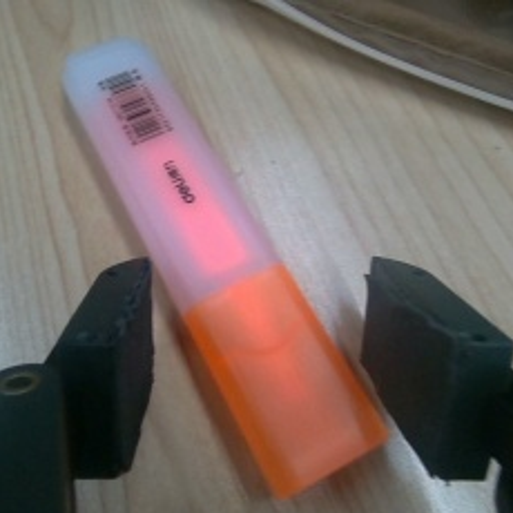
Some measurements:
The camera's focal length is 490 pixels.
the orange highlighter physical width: 1 inch
